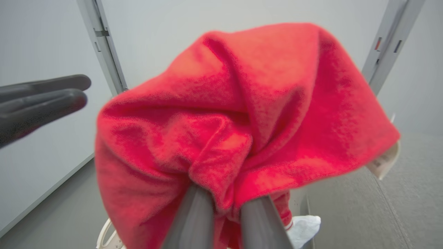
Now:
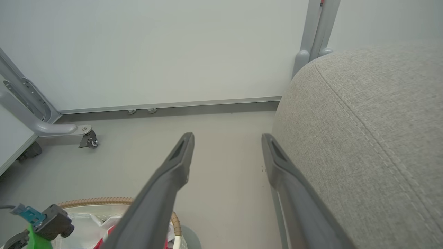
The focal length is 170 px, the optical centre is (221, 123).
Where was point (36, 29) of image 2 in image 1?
[152, 61]
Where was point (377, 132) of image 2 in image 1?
[385, 191]
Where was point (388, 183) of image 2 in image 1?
[385, 218]
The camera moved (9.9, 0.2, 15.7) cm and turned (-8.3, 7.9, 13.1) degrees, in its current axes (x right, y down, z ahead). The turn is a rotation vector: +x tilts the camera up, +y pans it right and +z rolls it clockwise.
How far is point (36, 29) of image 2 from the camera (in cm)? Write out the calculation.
Same point in image 1: (152, 61)
Lens distortion: too large to triangulate
Estimated depth ≈ 46.3 cm
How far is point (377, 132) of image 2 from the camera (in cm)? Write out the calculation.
Same point in image 1: (385, 191)
Lens distortion: too large to triangulate
Estimated depth ≈ 14.1 cm
